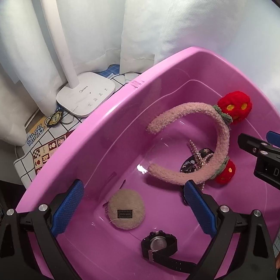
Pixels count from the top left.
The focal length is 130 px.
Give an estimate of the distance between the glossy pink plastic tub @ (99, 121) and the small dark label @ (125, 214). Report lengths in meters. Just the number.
0.168
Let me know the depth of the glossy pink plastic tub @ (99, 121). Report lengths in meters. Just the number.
0.093
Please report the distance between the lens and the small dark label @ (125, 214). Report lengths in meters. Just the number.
0.192
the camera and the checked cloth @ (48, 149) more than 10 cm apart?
Yes
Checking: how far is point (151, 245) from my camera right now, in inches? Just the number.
7.3
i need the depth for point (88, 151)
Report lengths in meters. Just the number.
0.098
